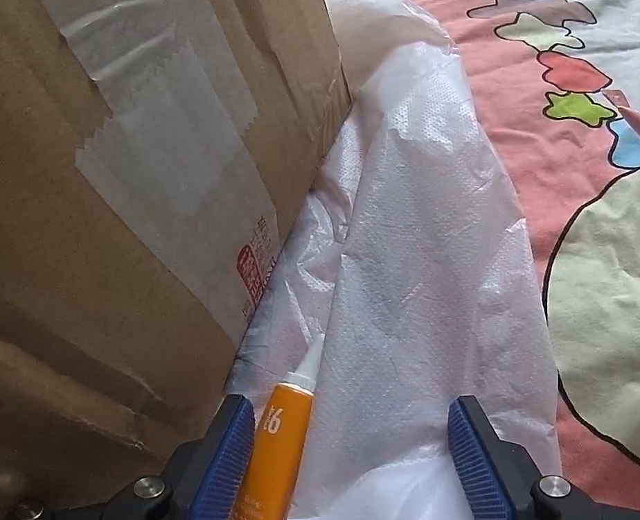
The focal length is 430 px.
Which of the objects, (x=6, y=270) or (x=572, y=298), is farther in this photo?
(x=572, y=298)

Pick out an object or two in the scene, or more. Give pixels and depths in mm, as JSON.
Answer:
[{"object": "white plastic bag", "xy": [422, 273], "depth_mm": 120}, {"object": "cardboard box", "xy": [54, 134], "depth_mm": 63}, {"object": "orange tube", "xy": [268, 466], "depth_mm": 107}]

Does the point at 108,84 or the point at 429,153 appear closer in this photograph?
the point at 108,84

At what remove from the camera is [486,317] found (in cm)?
11.3

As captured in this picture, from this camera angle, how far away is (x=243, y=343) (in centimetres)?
14.3

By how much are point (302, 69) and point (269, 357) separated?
0.340 feet

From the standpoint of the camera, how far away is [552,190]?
156 millimetres

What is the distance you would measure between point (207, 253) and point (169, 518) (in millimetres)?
68

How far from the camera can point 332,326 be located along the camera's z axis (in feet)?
0.40

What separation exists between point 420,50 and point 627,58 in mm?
148

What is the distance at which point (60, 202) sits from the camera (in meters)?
0.07

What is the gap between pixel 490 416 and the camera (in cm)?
10.6

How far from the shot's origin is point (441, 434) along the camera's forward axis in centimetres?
10.6

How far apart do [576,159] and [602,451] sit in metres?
0.12

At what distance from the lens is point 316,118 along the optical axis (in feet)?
0.54

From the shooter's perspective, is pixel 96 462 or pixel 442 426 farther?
pixel 442 426

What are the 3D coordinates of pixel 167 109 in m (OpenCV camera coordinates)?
(-0.035, -0.035, 0.090)

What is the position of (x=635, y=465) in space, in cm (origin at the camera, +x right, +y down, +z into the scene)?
(9.1, 5.8, 8.8)
